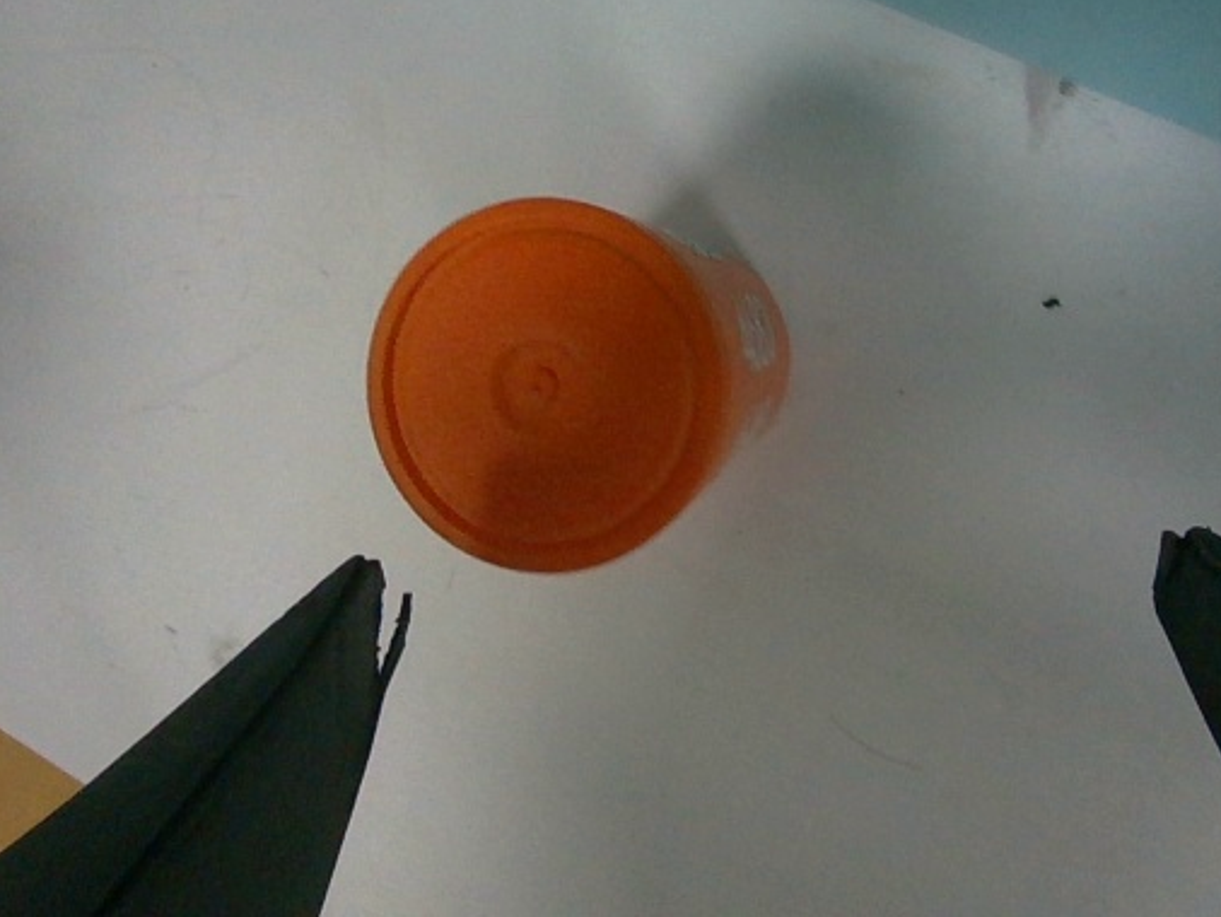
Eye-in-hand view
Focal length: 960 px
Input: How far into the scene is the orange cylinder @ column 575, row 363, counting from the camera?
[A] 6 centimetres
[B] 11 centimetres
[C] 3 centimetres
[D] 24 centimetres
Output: B
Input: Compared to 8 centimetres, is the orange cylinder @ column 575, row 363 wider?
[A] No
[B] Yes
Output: A
